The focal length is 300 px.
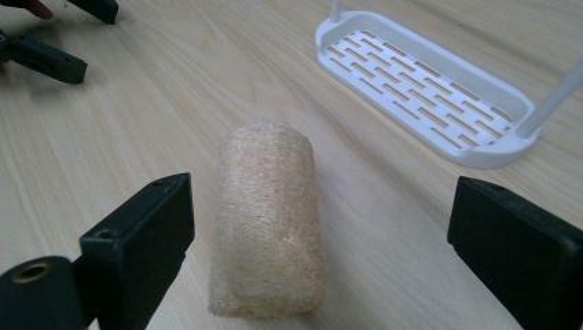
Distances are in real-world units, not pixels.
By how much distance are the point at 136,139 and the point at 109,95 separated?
0.185 feet

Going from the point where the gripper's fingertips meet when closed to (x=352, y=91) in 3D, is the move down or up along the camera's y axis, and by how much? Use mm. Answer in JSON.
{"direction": "up", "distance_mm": 63}

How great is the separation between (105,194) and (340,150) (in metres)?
0.149

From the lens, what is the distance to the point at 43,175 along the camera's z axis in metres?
0.194

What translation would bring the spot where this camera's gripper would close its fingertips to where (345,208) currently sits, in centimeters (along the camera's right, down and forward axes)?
(2.2, 1.6, 5.7)

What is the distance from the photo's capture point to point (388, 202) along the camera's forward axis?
170 millimetres

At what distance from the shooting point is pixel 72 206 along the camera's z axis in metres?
0.180

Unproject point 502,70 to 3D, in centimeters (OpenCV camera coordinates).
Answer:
(16.0, -7.2, 22.3)

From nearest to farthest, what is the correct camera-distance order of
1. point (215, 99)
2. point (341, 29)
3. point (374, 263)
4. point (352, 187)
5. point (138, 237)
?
1. point (138, 237)
2. point (374, 263)
3. point (352, 187)
4. point (215, 99)
5. point (341, 29)

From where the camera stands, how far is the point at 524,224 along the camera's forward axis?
0.067 metres

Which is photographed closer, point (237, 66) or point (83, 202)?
point (83, 202)

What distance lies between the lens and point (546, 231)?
0.203 feet

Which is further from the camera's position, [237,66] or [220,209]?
[237,66]

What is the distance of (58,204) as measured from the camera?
7.17 inches

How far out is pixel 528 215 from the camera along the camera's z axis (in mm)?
67

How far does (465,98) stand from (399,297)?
14.5 cm

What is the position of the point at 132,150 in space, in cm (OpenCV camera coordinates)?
(-10.7, -1.0, 20.1)

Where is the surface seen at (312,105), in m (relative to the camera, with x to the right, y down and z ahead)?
(0.016, -0.043, 0.213)

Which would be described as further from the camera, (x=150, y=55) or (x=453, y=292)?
(x=150, y=55)

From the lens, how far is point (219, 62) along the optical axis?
0.244m

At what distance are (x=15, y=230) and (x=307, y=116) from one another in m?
0.191

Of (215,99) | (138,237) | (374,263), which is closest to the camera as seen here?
(138,237)

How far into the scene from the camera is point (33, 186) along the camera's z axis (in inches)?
7.49

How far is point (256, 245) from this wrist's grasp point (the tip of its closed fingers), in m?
0.031

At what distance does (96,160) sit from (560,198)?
0.283m

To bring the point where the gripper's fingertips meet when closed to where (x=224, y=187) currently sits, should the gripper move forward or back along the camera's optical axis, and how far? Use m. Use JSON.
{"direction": "forward", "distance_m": 0.020}
